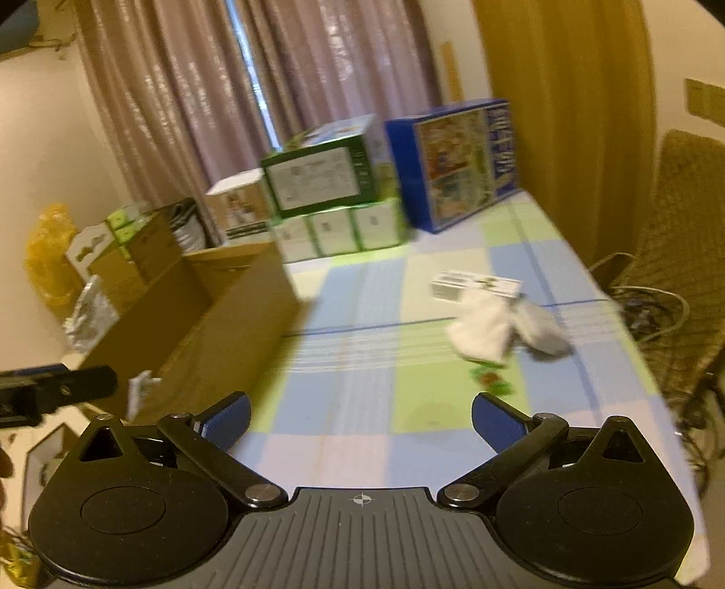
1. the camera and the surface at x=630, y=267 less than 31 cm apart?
Nope
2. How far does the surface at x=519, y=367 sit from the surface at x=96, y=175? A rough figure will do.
My estimate is 232 cm.
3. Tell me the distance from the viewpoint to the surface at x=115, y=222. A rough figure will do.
It's 128 cm away.
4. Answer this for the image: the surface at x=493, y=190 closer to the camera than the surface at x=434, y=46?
Yep
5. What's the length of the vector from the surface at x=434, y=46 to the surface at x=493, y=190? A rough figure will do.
About 93 cm apart.
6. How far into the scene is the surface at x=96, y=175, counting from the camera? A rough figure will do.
148 cm or so.
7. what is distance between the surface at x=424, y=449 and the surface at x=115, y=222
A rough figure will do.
approx 168 cm
